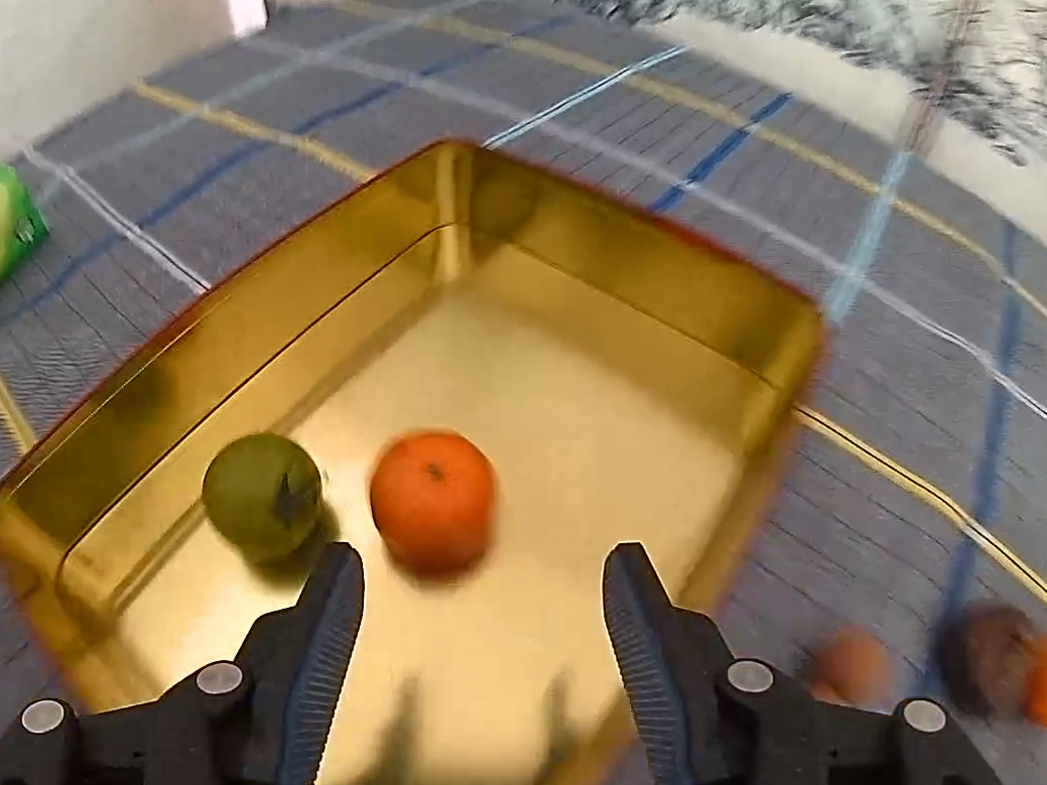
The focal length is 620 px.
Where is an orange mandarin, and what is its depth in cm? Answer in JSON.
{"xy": [430, 503], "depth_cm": 17.2}
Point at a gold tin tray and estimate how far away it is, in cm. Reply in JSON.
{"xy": [779, 358], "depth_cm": 21.6}
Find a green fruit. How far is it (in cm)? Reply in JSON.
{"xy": [265, 497], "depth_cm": 16.9}
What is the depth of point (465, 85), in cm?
38.6
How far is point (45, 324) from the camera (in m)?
0.25
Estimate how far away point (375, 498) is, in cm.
17.8
